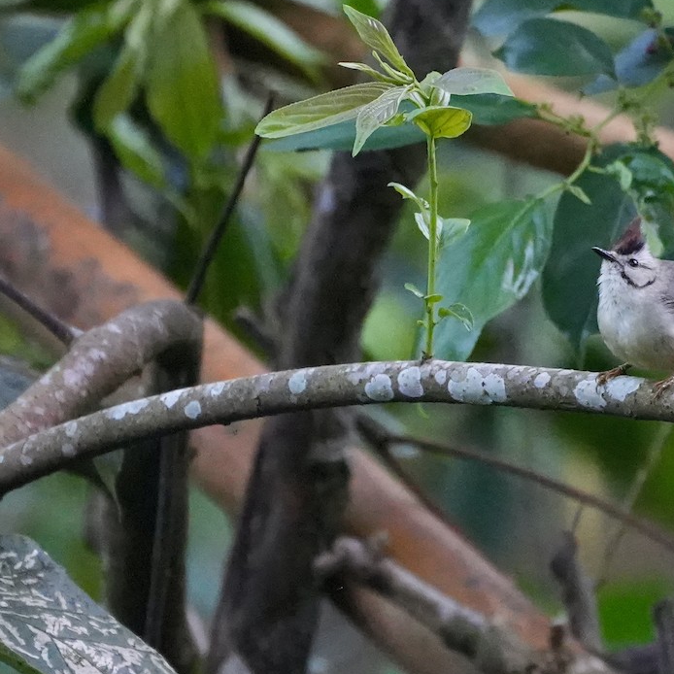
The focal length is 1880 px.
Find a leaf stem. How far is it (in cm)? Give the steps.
Position in the image: (431, 242)
Edges: (429, 356), (431, 135)
Span in pixels = √((431 - 429)² + (356 - 135)²) = 221 px
Real span ≈ 11.6 cm
Distance from the camera = focal length · real span / span in pixels = 1880 · 11.6 / 221 = 98.7 cm
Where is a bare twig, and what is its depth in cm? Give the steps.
Position in the image: (223, 217)
Edges: (188, 303), (272, 98)
Span in pixels = √((272 - 188)² + (303 - 98)²) = 222 px
Real span ≈ 14.8 cm
Distance from the camera = focal length · real span / span in pixels = 1880 · 14.8 / 222 = 125.3 cm
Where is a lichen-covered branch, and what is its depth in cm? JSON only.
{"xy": [439, 386], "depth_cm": 99.0}
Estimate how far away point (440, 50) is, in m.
1.258
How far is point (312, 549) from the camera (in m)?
1.460
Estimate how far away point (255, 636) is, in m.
1.462
